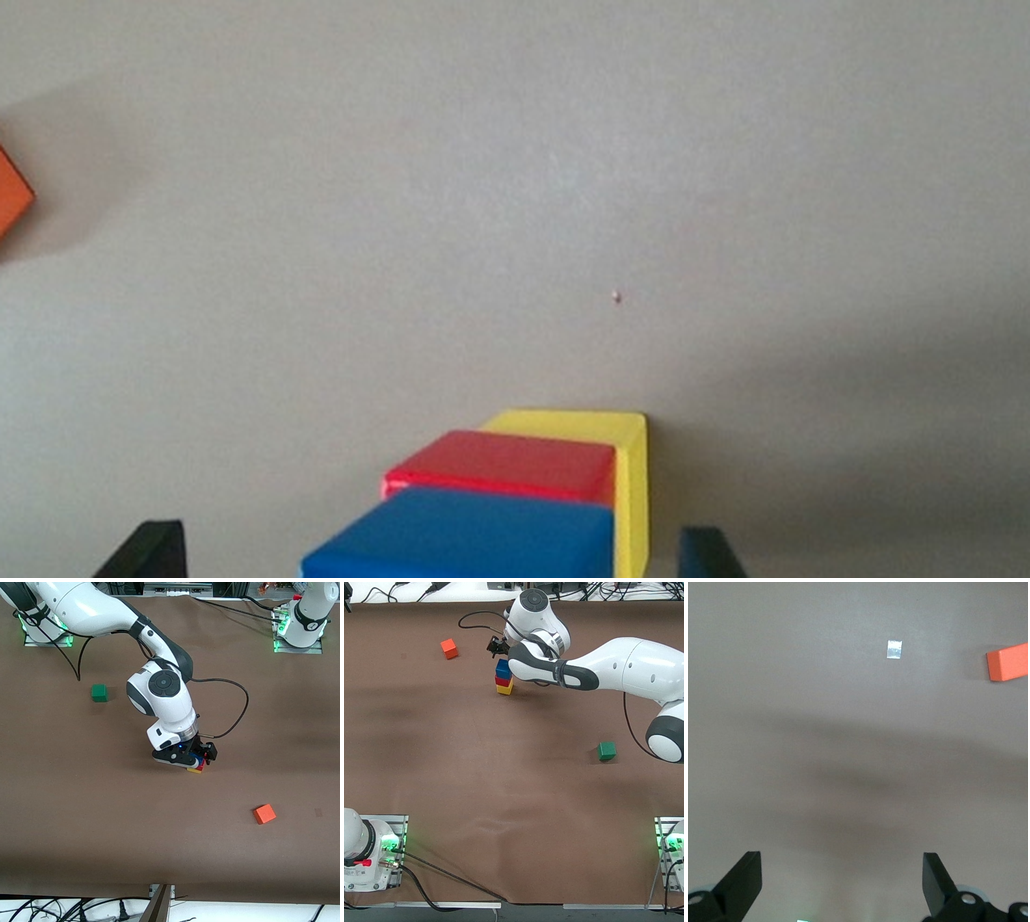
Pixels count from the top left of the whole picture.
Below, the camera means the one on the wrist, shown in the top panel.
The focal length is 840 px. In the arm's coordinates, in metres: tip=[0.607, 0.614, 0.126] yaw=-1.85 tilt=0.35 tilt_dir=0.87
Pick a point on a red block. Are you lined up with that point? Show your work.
Red block: pixel (501, 468)
Where the gripper would land: (441, 548)
Error right in the image ≈ -0.002 m
Error up in the image ≈ 0.006 m
Image right, in the arm's axes = (cos(yaw), sin(yaw)) = (cos(-1.85), sin(-1.85)) = (-0.276, -0.961)
Image up, in the arm's axes = (-sin(yaw), cos(yaw)) = (0.961, -0.276)
Move = error right * image right + error up * image up = -0.002 * (-0.276, -0.961) + 0.006 * (0.961, -0.276) = (0.006, 0.000) m
Goal = tip + move = (0.607, 0.614) + (0.006, 0.000) = (0.613, 0.614) m
Length of the move = sqrt(0.006^2 + 0.000^2) = 0.006 m
Lined up (within 0.02 m)? 0.006 < 0.02, so yes
